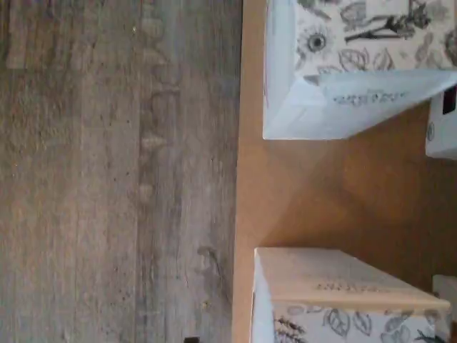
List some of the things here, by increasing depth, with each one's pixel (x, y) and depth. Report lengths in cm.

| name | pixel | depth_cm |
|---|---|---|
| white floral box | [333, 68] | 15.3 |
| white floral box | [300, 295] | 15.6 |
| white box | [441, 136] | 30.5 |

